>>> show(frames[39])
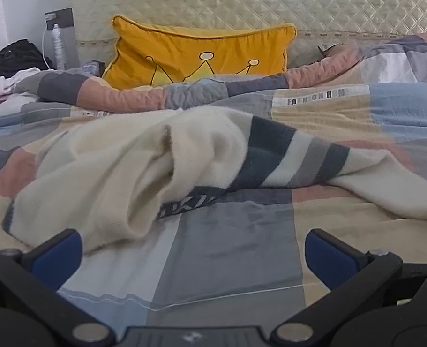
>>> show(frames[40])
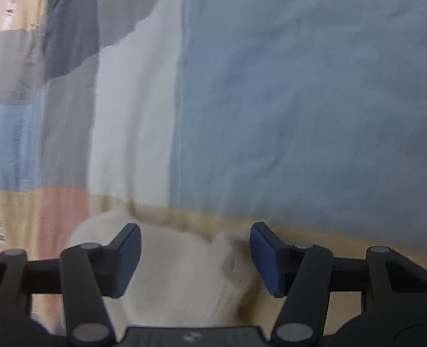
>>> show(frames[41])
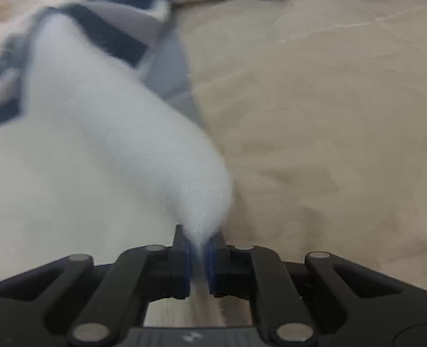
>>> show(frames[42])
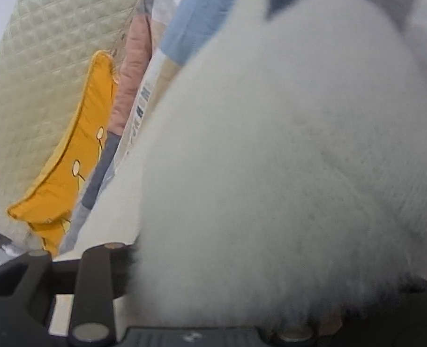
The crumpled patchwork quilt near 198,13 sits 17.4 inches from the camera.
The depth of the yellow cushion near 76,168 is 35.1 inches.
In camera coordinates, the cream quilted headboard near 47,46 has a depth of 34.9 inches.
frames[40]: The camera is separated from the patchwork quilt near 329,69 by 5.9 inches.
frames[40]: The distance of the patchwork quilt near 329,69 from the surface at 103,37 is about 11.4 inches.
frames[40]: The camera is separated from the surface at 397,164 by 5.0 inches.
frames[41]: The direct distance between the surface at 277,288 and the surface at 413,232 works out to 5.6 inches.
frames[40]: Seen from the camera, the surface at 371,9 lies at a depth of 5.2 inches.
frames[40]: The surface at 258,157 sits 7.2 inches from the camera.
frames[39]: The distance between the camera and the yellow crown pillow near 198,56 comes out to 42.4 inches.
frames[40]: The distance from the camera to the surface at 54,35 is 18.8 inches.
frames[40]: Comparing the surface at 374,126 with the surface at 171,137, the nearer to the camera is the surface at 374,126.
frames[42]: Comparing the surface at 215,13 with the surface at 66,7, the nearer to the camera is the surface at 215,13.
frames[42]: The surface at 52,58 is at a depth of 35.6 inches.
